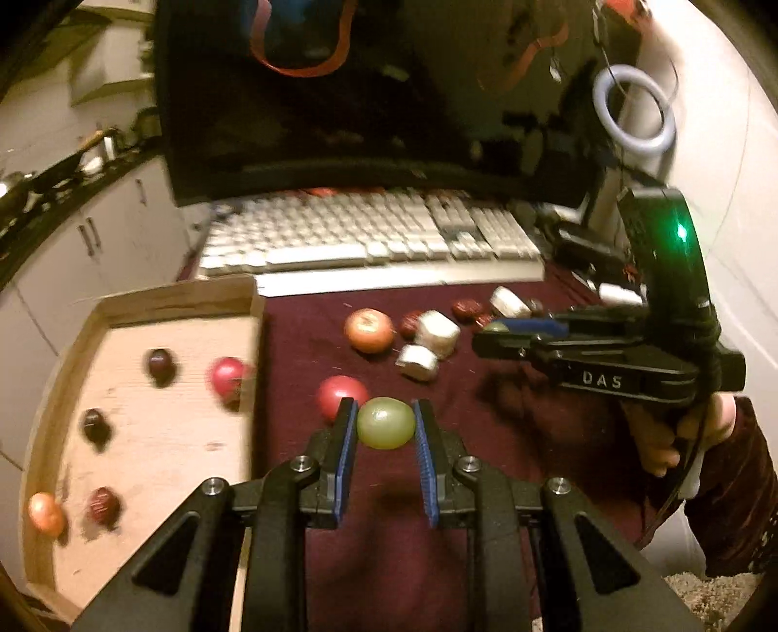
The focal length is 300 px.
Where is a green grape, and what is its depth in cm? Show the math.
Position in the image: (385, 422)
Edge pixels: (383, 450), (389, 397)
Size in pixels = sqrt((389 - 383)^2 + (450 - 397)^2) = 53 px
Physical size ≈ 1.9 cm
Depth = focal length * physical size / size in pixels = 300 * 1.9 / 53 = 10.8 cm
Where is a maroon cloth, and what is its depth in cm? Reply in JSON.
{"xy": [385, 527], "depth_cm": 14.2}
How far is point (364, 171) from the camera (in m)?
0.35
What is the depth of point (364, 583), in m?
0.12
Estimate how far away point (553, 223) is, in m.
0.43
